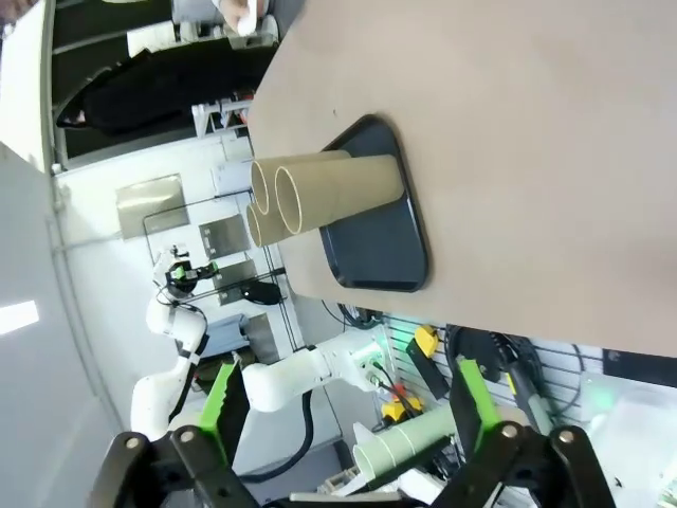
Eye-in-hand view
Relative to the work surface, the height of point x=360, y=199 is 74 mm.
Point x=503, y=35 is 0 mm above the work surface.
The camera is 310 mm above the work surface.
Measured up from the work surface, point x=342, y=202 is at 102 mm.
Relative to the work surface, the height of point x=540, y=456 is 240 mm.
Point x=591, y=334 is 0 mm above the work surface.
